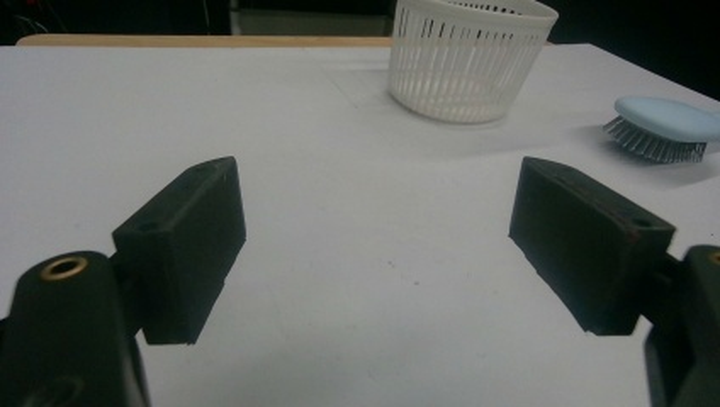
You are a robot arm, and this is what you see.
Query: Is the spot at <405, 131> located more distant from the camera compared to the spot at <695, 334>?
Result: yes
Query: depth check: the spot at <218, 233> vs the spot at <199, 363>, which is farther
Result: the spot at <199, 363>
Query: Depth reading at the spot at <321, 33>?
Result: about 1633 mm
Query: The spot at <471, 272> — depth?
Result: about 198 mm
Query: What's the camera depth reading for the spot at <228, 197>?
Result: about 95 mm
